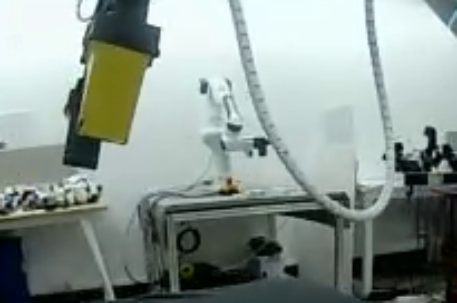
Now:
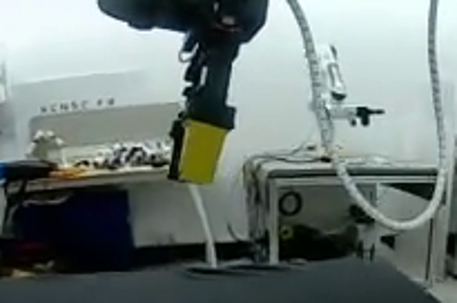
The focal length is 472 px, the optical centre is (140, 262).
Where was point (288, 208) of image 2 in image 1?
[187, 245]
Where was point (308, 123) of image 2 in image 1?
[203, 158]
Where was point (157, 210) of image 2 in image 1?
[51, 256]
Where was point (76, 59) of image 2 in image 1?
out of view
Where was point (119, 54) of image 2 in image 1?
[9, 96]
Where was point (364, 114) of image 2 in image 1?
[261, 145]
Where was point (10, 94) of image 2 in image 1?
out of view
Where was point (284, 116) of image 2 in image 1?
[177, 154]
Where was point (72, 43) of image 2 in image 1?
out of view
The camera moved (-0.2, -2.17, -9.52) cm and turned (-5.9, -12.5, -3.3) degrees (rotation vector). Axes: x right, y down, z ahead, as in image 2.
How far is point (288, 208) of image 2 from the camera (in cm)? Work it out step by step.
In image 1: (187, 245)
Lens distortion: too large to triangulate
Estimated depth ~ 269.5 cm
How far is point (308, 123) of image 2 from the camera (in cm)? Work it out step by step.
In image 1: (203, 158)
Lens distortion: too large to triangulate
Estimated depth ~ 288.3 cm
